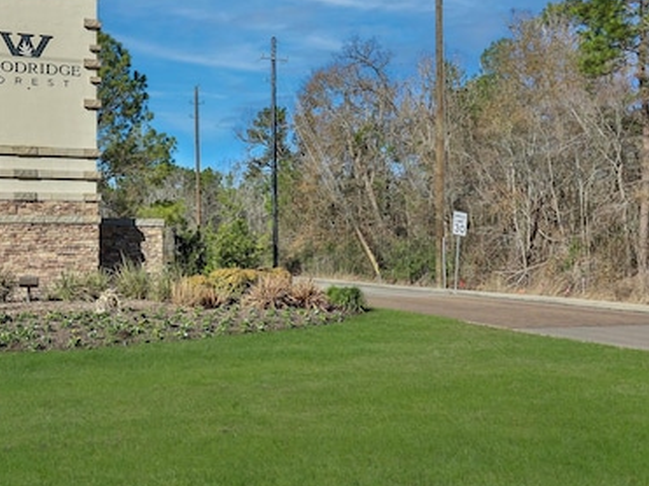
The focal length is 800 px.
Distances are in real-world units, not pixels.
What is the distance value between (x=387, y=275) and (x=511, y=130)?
7631mm

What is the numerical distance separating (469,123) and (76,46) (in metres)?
17.8

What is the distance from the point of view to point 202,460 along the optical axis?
5.32 metres

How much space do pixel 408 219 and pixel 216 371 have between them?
79.9 feet

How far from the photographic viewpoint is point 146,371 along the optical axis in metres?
8.60

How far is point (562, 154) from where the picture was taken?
24635 mm

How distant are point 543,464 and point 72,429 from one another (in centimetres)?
346

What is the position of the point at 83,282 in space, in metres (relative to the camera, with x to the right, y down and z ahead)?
(-4.75, 0.78, 15.46)

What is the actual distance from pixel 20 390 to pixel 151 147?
30.0 m

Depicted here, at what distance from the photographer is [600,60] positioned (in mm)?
22157

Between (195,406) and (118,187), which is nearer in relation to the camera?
(195,406)

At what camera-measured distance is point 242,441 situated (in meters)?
5.82

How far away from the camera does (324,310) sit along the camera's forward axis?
46.5ft

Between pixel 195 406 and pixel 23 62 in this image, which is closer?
pixel 195 406

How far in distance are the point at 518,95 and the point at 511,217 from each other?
4944mm

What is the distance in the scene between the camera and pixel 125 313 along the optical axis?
12756 mm

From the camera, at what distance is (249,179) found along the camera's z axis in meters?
47.0

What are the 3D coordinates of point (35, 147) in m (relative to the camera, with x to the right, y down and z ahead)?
(-6.18, -2.04, 16.74)

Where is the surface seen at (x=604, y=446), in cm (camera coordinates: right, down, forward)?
(196, 144, 584)

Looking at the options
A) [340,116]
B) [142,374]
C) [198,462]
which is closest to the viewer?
[198,462]

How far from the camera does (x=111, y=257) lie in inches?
718

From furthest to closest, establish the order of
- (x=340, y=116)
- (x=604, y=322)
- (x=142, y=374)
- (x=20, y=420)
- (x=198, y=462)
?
(x=340, y=116) > (x=604, y=322) > (x=142, y=374) > (x=20, y=420) > (x=198, y=462)

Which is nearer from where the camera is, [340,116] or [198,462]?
[198,462]
